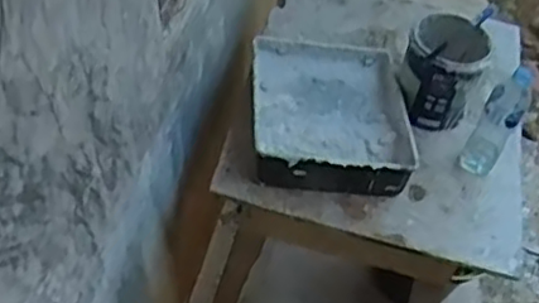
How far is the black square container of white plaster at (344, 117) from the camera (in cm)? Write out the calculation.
Endpoints: (252, 136), (414, 137)
True span ≈ 29.9 cm
Span in pixels = √((414 - 252)² + (137 - 136)²) = 162 px
Focal length ≈ 750 px
Distance = focal length × true span / span in pixels = 750 × 29.9 / 162 = 138.4 cm
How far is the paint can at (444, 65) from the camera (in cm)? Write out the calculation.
Endpoints: (458, 15), (424, 129)
True span ≈ 22.2 cm
Span in pixels = √((458 - 424)² + (129 - 15)²) = 119 px
Distance = focal length × true span / span in pixels = 750 × 22.2 / 119 = 139.9 cm
